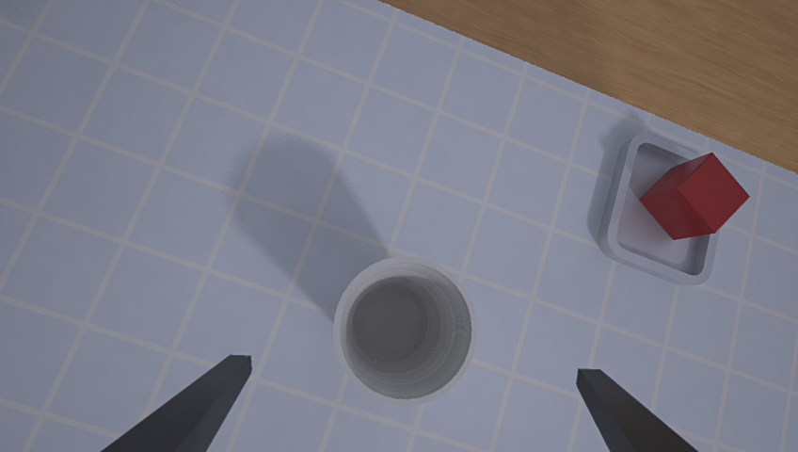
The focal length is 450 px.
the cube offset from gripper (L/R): Right: 185 millimetres.
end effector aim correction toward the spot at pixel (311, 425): Left: 64 millimetres, then down: 126 millimetres.
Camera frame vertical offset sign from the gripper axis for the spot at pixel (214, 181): Up.
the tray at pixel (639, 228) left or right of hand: Right.
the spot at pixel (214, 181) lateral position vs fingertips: Left: 133 millimetres.
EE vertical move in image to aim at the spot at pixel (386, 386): Down.
